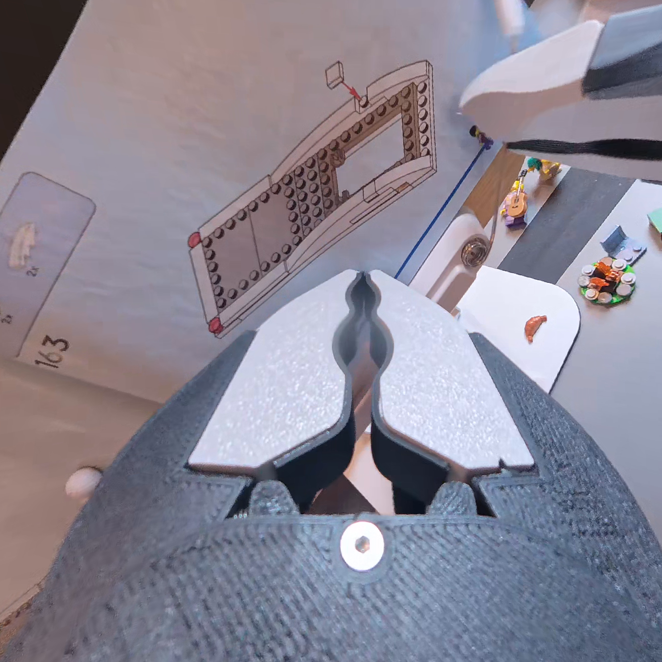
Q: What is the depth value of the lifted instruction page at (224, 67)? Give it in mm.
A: 95 mm.
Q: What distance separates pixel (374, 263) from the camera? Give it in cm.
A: 13.3 cm.
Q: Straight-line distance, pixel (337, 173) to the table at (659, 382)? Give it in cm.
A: 22.7 cm.
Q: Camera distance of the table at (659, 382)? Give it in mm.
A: 200 mm.
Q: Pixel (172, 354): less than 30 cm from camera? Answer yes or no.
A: Yes.
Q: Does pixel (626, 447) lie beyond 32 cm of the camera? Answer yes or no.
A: No.
